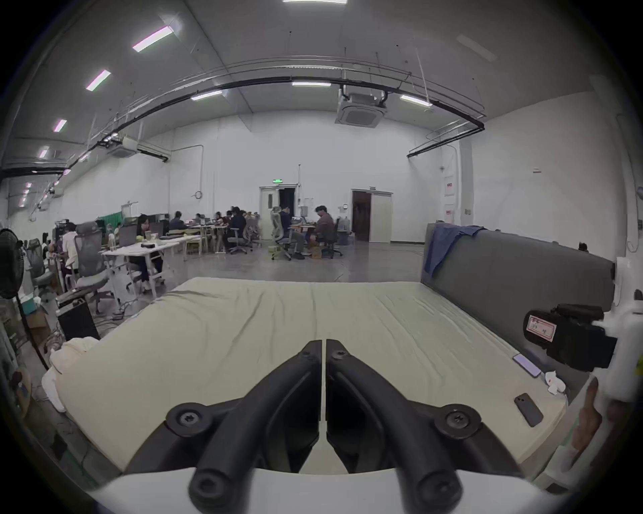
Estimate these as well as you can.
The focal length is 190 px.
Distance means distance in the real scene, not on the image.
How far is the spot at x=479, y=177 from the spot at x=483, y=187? around 0.49 meters
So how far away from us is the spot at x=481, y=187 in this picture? around 5.53 meters
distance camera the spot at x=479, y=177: around 5.55 meters
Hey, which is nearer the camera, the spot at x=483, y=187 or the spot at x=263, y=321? the spot at x=263, y=321
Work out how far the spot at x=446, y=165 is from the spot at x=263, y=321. around 9.23 meters
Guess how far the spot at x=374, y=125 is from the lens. around 3.83 meters
